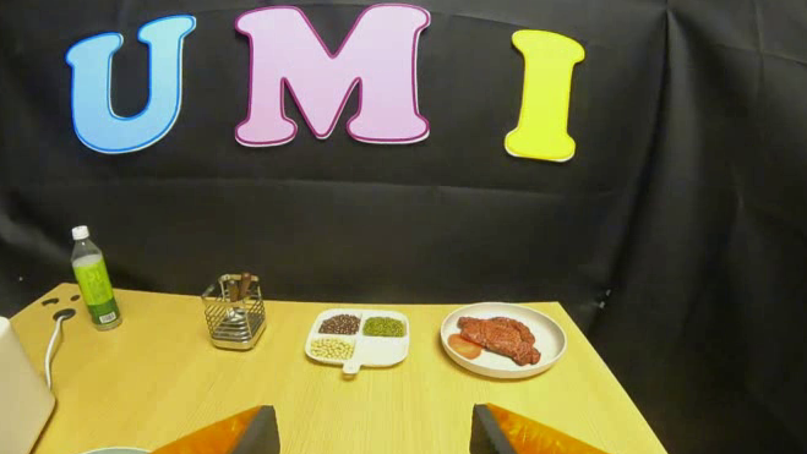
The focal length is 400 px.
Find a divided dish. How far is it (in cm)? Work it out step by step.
Position in the image: (359, 340)
Edge pixels: (306, 342), (409, 342)
Size in pixels = 409 - 306 = 103 px
Actual size ≈ 16.1 cm
Distance = focal length × actual size / size in pixels = 400 × 16.1 / 103 = 62.5 cm
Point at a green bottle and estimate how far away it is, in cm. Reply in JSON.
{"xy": [94, 280], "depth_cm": 58.5}
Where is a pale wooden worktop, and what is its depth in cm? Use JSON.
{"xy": [334, 431], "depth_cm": 43.6}
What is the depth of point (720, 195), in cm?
61.2
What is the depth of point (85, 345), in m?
0.561
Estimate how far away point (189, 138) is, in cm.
69.3
